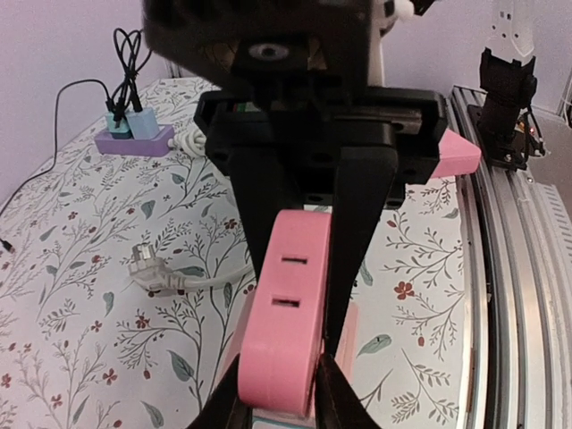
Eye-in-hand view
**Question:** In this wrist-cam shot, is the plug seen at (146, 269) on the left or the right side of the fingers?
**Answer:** Left.

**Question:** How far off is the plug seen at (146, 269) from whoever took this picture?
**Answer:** 246 mm.

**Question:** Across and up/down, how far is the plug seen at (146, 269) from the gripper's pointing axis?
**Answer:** 121 mm left, then 63 mm down.

